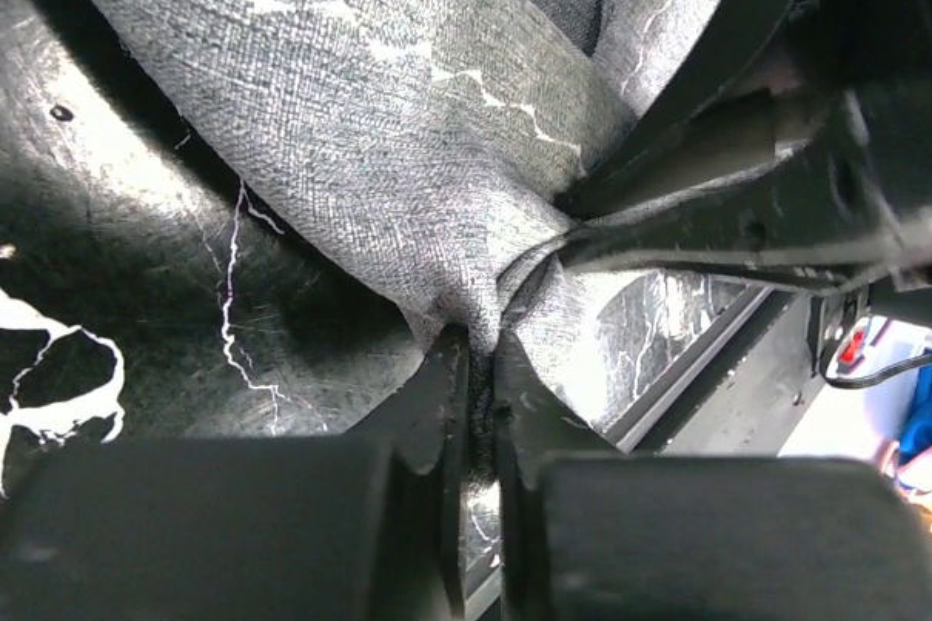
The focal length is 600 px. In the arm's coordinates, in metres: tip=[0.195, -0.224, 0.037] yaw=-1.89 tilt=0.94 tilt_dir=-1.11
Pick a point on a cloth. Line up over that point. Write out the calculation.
Cloth: at (409, 63)
Where the gripper would land: (487, 344)
Error right in the picture ≈ -0.013 m
Error up in the picture ≈ 0.066 m
Picture right, in the arm's axes = (cos(yaw), sin(yaw)) = (cos(-1.89), sin(-1.89)) = (-0.314, -0.949)
Picture up, in the arm's axes = (-sin(yaw), cos(yaw)) = (0.949, -0.314)
Move = error right × picture right + error up × picture up = -0.013 × (-0.314, -0.949) + 0.066 × (0.949, -0.314) = (0.067, -0.008) m
Goal = tip + move = (0.195, -0.224) + (0.067, -0.008) = (0.262, -0.232) m
Length of the move = √(0.067² + (-0.008)²) = 0.067 m
Lined up to begin with (within 0.02 m)? 0.067 ≥ 0.02, so no
